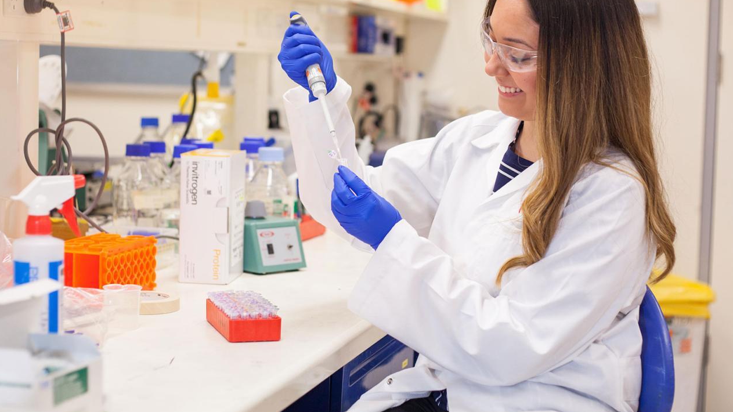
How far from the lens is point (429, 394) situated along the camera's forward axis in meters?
1.54

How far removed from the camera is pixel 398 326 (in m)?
1.37

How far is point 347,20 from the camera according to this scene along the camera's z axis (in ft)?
11.0

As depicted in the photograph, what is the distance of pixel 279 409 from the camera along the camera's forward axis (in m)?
1.20

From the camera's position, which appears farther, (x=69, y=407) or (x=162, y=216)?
(x=162, y=216)

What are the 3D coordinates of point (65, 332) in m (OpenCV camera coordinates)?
(-0.46, 0.19, 1.22)

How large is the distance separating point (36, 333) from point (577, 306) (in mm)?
806

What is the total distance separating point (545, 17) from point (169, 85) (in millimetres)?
3984

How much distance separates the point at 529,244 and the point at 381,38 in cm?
222

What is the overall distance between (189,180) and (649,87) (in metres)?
0.93

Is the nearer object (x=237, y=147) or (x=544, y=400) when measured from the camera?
(x=544, y=400)

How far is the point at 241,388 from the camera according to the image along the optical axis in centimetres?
116

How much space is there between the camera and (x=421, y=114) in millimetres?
3678

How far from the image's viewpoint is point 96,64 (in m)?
4.56

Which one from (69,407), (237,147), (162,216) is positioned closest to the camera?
(69,407)

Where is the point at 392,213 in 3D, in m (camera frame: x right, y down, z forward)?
(0.05, 0.01, 1.44)

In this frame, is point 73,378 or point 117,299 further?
point 117,299

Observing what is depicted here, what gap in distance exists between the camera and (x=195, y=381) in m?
1.18

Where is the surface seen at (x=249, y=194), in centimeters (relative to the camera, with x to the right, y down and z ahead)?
(-31, -3, 215)

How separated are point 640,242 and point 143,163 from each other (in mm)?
1314

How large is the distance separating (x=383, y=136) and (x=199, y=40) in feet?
4.81

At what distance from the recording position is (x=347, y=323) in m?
1.52

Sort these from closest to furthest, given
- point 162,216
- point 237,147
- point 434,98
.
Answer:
point 162,216 → point 237,147 → point 434,98
